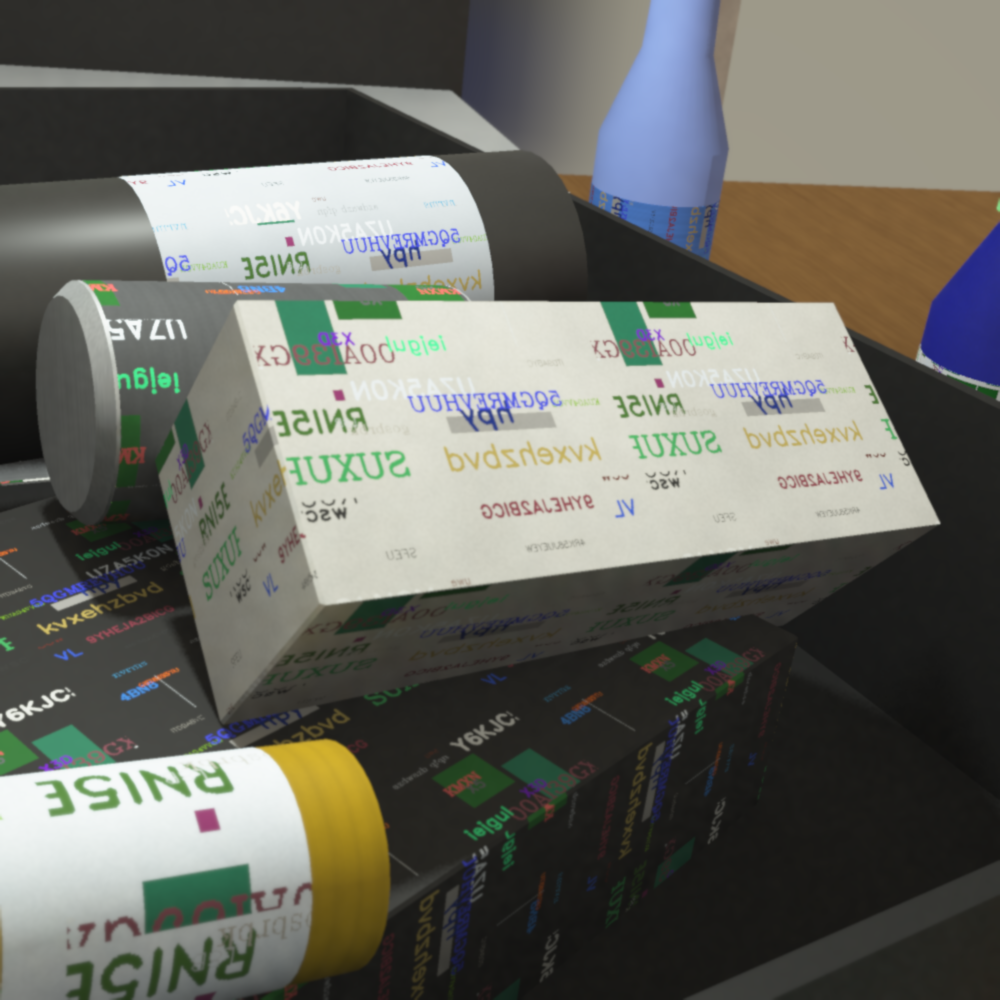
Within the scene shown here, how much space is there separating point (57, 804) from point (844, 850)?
0.253m

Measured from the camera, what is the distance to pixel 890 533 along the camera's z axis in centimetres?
34.7

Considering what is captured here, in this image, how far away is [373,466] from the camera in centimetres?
27.8

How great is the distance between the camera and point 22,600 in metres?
0.347

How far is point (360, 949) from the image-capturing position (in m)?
0.229

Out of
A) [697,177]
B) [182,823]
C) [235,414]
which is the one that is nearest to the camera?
[182,823]

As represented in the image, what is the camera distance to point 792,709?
0.447m

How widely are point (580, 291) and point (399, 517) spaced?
9.06 inches

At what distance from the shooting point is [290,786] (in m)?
0.227

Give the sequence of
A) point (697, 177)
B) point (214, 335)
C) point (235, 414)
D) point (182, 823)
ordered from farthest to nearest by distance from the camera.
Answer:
point (697, 177)
point (214, 335)
point (235, 414)
point (182, 823)

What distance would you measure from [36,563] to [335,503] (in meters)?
0.135

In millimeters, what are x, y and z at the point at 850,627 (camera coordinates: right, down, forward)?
(122, 44, 459)

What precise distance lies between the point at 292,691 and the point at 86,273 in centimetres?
16.5

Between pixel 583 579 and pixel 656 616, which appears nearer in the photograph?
pixel 583 579

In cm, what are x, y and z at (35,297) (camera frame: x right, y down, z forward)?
(-13.7, -6.0, 38.9)

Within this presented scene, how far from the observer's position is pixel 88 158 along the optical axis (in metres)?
0.671

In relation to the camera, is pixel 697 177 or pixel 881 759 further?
pixel 697 177

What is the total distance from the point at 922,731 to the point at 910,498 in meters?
0.118

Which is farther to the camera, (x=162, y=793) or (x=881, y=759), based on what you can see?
(x=881, y=759)

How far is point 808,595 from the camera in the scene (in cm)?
38.2

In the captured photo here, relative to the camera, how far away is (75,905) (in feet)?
0.650

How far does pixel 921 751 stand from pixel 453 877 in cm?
21.7

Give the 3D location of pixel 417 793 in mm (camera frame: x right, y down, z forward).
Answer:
(-18, 66, 295)
